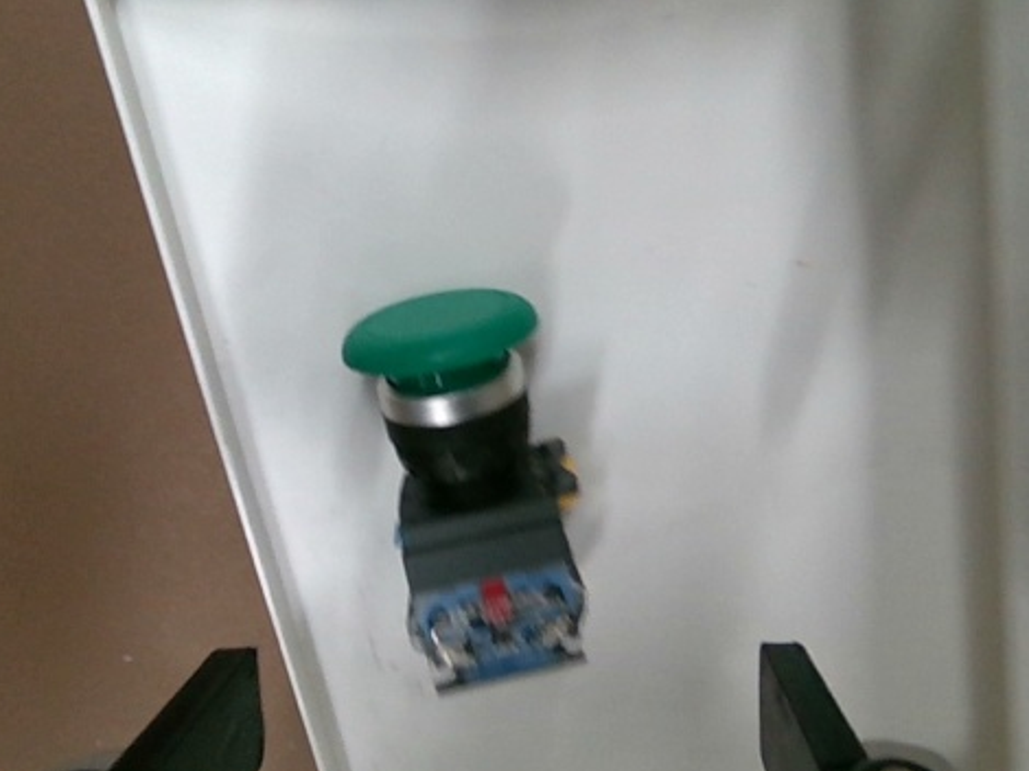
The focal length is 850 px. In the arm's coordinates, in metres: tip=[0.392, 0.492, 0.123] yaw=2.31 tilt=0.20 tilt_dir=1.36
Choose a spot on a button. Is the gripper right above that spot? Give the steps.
Button: pixel (463, 458)
Spot straight below the gripper: (503, 598)
Gap right in the image ≈ -0.008 m
Gap up in the image ≈ 0.027 m
Image right, in the arm's axes = (cos(yaw), sin(yaw)) = (cos(2.31), sin(2.31)) = (-0.674, 0.739)
Image up, in the arm's axes = (-sin(yaw), cos(yaw)) = (-0.739, -0.674)
Move = gap right · image right + gap up · image up = -0.008 · (-0.674, 0.739) + 0.027 · (-0.739, -0.674) = (-0.015, -0.024) m
Target = tip + move = (0.392, 0.492) + (-0.015, -0.024) = (0.377, 0.468) m
Length of the move = √((-0.015)² + (-0.024)²) = 0.028 m
Lined up (within 0.02 m)? 0.028 ≥ 0.02, so no
